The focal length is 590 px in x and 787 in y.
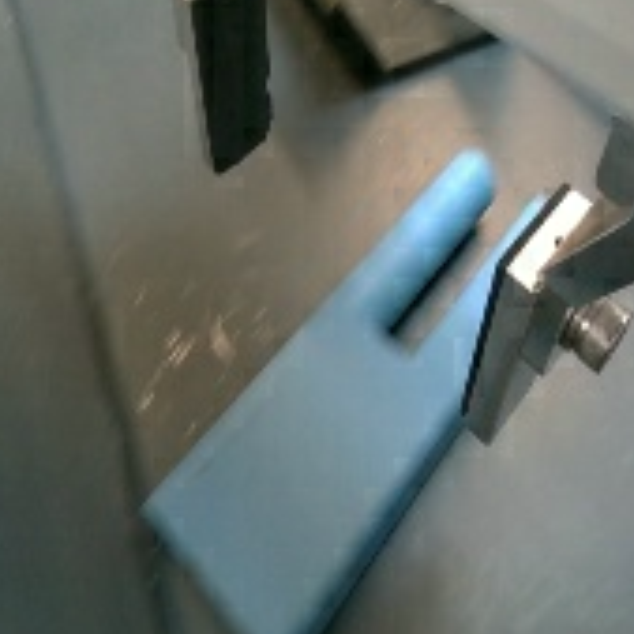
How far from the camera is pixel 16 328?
0.17 meters

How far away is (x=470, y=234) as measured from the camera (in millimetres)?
228

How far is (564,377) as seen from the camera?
19.5 cm

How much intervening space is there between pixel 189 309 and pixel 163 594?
0.08 metres

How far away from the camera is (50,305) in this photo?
0.19 metres

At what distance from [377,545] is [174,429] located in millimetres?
72

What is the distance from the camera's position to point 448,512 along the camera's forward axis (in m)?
0.17

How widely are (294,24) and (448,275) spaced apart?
0.14m

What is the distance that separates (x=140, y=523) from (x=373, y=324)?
0.273 feet

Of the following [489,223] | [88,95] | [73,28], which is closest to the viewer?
[489,223]

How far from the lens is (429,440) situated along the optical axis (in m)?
0.16

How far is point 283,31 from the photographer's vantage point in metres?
0.30

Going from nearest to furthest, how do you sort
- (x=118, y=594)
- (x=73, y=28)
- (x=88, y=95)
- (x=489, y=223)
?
(x=118, y=594) < (x=489, y=223) < (x=88, y=95) < (x=73, y=28)

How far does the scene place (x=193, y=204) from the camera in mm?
236

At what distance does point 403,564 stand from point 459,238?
0.09 m

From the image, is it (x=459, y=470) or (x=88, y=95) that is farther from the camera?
(x=88, y=95)

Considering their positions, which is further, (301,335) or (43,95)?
(43,95)

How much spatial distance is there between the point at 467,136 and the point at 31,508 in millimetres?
200

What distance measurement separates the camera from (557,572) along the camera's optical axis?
0.533ft

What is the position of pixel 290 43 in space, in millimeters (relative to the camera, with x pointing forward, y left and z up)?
(291, 13, 100)

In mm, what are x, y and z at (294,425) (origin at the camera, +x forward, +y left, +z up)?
(164, 6, -23)

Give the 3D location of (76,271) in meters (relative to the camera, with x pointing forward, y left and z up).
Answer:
(0.219, 0.089, 0.012)

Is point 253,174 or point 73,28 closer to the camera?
point 253,174
